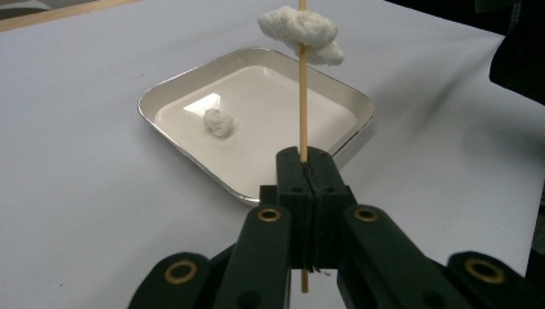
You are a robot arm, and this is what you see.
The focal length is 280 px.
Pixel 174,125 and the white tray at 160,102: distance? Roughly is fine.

3 centimetres

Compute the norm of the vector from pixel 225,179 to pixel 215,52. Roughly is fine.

18 centimetres

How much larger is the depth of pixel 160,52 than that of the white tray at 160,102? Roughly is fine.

7 centimetres

